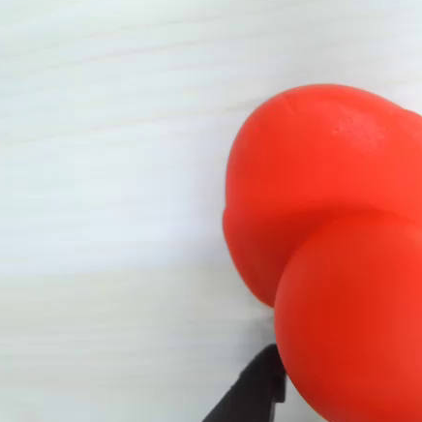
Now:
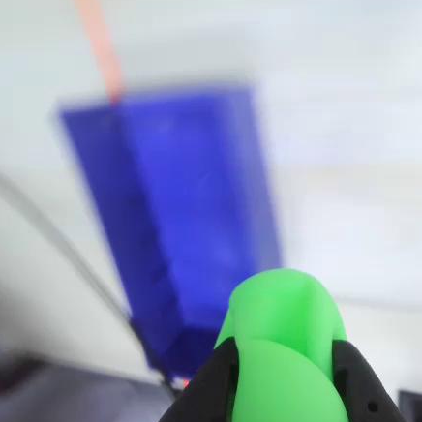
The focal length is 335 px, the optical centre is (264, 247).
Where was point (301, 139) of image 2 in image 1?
out of view
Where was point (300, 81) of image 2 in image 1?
out of view
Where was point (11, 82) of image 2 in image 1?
out of view
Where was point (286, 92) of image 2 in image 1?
out of view
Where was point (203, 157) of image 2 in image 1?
out of view
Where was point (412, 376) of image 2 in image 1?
out of view
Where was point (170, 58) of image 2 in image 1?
out of view
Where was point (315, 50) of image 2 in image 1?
out of view
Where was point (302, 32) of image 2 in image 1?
out of view
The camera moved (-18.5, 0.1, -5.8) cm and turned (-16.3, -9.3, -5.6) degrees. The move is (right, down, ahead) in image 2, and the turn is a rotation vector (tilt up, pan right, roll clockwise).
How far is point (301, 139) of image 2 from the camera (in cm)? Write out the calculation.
In image 1: out of view, so can't triangulate
Depth ≈ 24.7 cm
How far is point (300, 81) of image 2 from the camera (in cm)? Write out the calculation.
In image 1: out of view, so can't triangulate
Depth ≈ 23.6 cm
